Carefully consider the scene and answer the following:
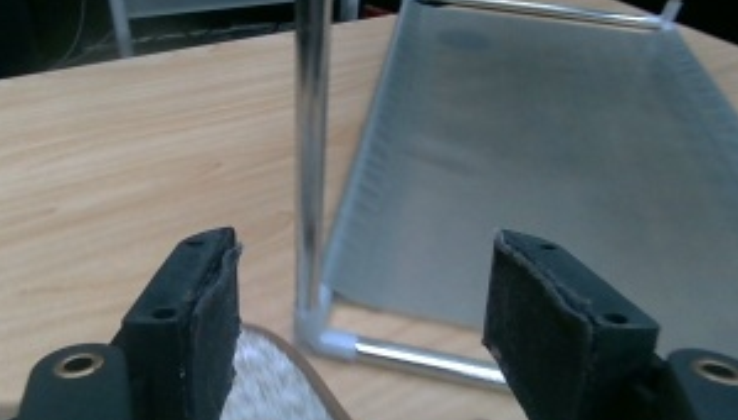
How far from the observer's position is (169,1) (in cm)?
154.3

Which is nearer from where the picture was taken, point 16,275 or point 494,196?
point 16,275

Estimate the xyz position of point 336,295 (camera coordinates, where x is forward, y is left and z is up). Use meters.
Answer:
(0.255, 0.016, -0.041)

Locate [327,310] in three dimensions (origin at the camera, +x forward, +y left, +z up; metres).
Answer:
(0.245, 0.020, -0.046)

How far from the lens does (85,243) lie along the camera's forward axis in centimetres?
26.1

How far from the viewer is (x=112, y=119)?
35.4 cm

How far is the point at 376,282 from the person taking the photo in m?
0.263

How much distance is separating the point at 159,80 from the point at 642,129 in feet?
1.188

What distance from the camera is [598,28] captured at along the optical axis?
0.577 meters

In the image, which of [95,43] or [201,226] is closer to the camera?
[201,226]

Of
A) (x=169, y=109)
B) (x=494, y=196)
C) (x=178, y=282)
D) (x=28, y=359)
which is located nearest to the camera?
(x=178, y=282)

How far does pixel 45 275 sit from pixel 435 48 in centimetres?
37.7

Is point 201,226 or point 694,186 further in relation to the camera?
point 694,186

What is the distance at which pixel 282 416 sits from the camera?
191mm

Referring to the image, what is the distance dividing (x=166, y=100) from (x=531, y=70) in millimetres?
304

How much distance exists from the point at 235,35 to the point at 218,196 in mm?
1873

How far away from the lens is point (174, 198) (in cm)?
29.7

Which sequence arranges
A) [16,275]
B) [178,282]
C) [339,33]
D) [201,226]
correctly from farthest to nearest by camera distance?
1. [339,33]
2. [201,226]
3. [16,275]
4. [178,282]

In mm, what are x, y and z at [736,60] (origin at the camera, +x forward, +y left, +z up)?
(540, -338, 137)

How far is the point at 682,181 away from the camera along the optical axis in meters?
0.364

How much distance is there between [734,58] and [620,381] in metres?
0.592

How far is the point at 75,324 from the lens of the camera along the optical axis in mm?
222

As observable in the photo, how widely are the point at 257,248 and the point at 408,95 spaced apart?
20.2 centimetres
